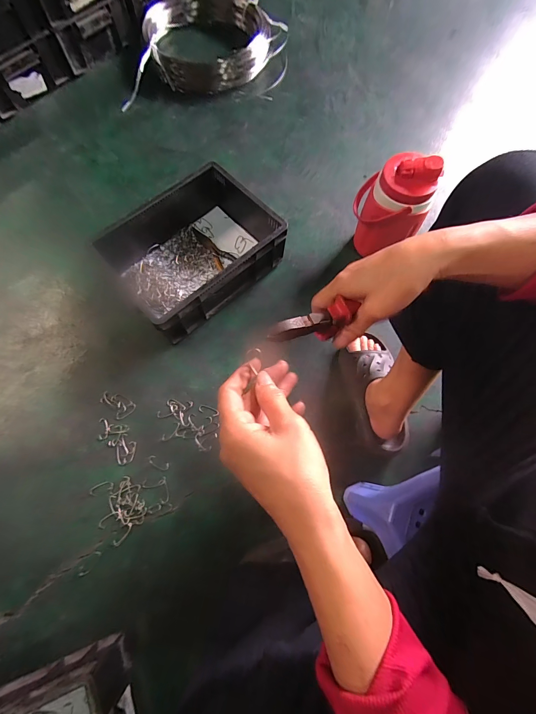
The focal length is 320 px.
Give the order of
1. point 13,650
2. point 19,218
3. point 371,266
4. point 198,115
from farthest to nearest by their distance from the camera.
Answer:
1. point 198,115
2. point 19,218
3. point 13,650
4. point 371,266

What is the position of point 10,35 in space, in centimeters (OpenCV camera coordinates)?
(-63.8, -79.6, 78.5)

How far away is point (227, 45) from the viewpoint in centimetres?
103.5

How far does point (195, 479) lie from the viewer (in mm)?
590

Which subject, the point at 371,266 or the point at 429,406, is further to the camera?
the point at 429,406

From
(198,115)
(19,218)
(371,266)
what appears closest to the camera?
(371,266)

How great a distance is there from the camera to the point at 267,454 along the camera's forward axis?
0.201 meters

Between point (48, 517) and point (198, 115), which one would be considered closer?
point (48, 517)

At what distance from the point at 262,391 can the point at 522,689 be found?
35.1 centimetres

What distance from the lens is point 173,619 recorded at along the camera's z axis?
0.517 metres

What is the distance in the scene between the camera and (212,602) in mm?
533

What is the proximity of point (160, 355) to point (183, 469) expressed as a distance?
0.237 m

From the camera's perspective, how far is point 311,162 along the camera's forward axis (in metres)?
0.816

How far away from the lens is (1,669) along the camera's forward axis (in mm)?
485

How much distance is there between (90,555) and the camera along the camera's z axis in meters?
0.541

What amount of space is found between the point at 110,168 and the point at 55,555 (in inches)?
34.53

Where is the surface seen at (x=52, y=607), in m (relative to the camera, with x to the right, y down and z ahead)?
(-0.351, 0.407, 0.516)

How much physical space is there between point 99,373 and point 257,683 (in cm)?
57.4

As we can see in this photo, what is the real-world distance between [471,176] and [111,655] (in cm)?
80.1

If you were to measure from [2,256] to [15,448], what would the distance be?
46.5 centimetres

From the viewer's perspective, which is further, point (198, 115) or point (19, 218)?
point (198, 115)

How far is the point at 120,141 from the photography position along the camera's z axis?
866 millimetres

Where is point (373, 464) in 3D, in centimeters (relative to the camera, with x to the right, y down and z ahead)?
(19.9, 20.3, 59.6)
